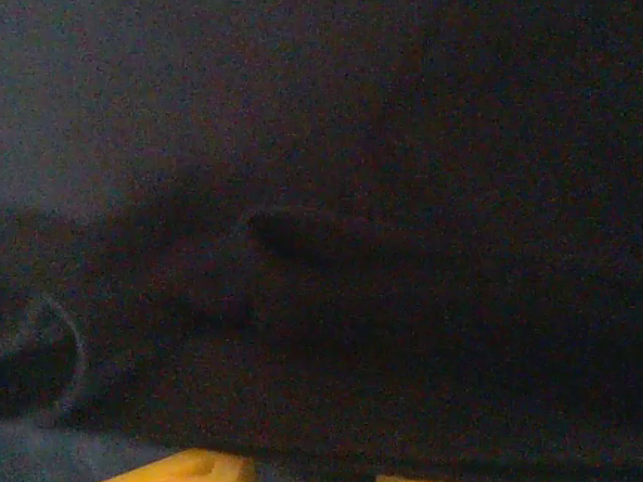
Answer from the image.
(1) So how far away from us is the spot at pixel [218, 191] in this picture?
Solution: About 4.7 inches.
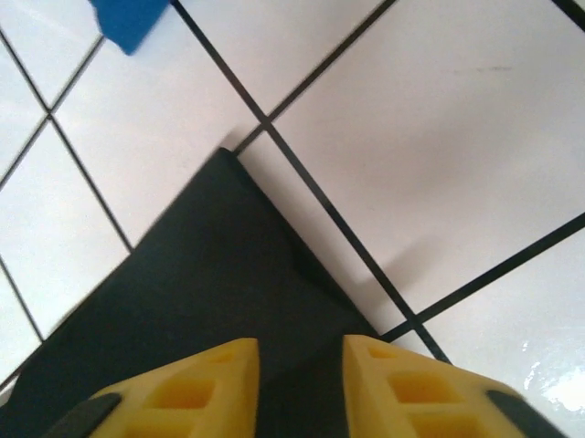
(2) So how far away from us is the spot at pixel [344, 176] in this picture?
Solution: About 5.6 inches.
